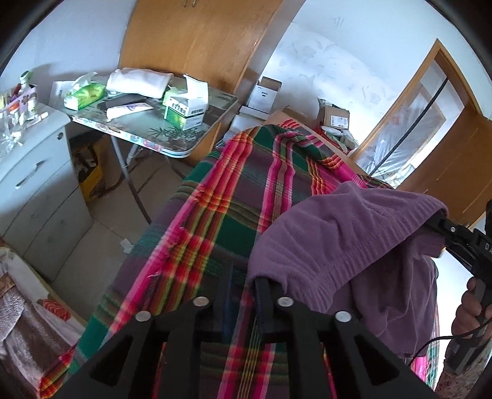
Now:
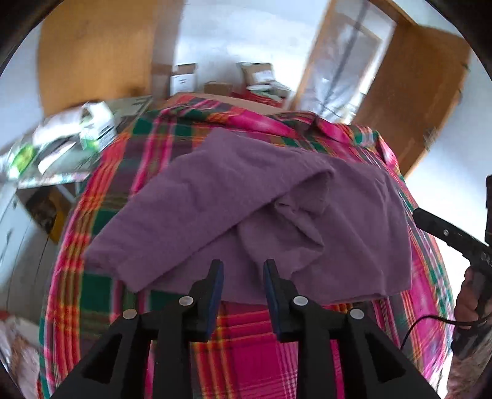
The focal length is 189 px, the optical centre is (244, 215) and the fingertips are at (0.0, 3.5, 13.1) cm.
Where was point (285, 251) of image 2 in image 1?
[380, 309]
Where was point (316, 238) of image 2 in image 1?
[408, 297]
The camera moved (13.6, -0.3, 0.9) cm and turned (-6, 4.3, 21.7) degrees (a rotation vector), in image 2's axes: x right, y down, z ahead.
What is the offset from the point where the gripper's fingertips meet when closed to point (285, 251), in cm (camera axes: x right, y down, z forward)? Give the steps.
In image 1: (380, 309)
Lens distortion: too large to triangulate
Depth ≈ 17.4 cm
Right of the camera ≈ 3.9 cm
Down from the camera ≈ 3.4 cm
From the fingertips = (right, down, depth) - fingertips = (3.9, 3.4, 17.4) - (0.0, 3.5, 13.1) = (3.9, -0.1, 4.3) cm
If I closed now, would that point be between the fingertips? no
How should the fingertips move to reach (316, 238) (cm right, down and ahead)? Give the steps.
In image 1: (408, 297)
Lens distortion: too large to triangulate
Depth ≈ 17.9 cm
Right of the camera ≈ 7.3 cm
Down from the camera ≈ 2.3 cm
From the fingertips = (right, down, depth) - fingertips = (7.3, 2.3, 17.9) - (0.0, 3.5, 13.1) = (7.3, -1.2, 4.8) cm
If I closed now, would that point be between the fingertips? no
